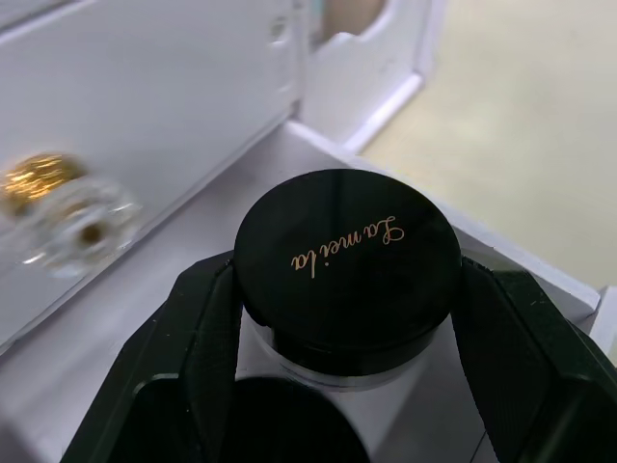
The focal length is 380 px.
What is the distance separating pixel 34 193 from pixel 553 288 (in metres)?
0.120

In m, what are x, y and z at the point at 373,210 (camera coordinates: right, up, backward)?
(0.016, 0.004, -0.088)

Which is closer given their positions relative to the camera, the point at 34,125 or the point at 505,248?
the point at 34,125

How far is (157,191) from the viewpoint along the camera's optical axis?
94mm

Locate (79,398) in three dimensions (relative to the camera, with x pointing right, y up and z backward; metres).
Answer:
(-0.067, -0.051, -0.111)

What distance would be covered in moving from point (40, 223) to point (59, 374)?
0.065 meters

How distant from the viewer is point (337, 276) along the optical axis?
0.256ft

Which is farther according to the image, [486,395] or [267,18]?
[267,18]

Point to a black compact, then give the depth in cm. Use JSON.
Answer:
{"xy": [347, 258], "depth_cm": 8.0}

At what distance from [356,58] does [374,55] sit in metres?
0.017

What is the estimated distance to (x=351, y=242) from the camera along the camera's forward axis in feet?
0.271

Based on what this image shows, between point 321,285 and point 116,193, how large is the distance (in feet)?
0.162

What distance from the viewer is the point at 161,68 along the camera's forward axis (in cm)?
7.9

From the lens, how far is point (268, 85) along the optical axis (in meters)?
0.110

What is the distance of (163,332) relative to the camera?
0.201ft

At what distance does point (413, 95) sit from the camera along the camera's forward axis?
0.759ft

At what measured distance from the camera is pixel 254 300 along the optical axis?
0.076 m

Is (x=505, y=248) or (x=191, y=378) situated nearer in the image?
(x=191, y=378)
